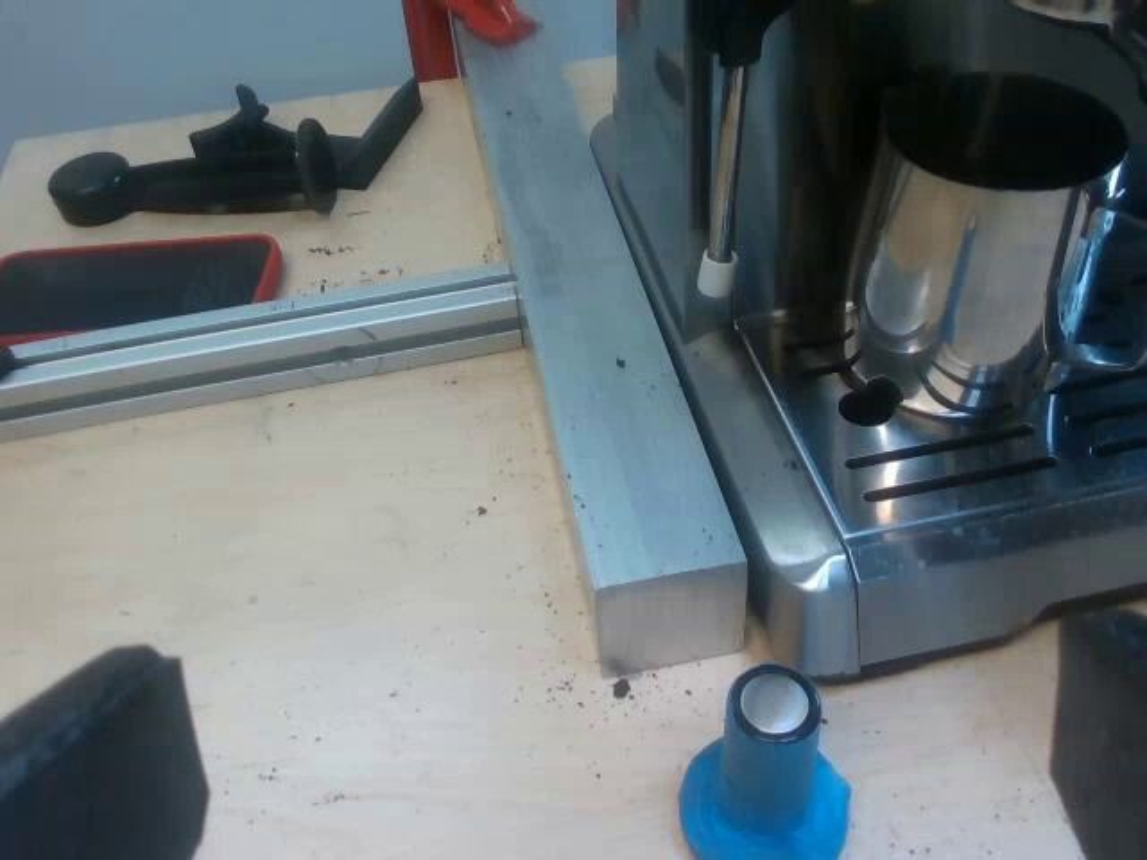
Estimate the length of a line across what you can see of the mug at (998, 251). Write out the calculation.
Actual size: about 11.0 cm
Edges: (998, 74), (998, 412)
Apparent size = 412 - 74 = 338 px
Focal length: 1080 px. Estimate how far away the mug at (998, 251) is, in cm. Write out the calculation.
Depth = focal length * actual size / apparent size = 1080 * 11.0 / 338 = 35.1 cm
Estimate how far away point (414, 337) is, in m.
0.491
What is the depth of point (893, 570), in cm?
33.7
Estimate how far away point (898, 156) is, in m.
0.330
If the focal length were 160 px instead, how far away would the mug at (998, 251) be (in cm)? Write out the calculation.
Depth = focal length * actual size / apparent size = 160 * 11.0 / 338 = 5.2 cm
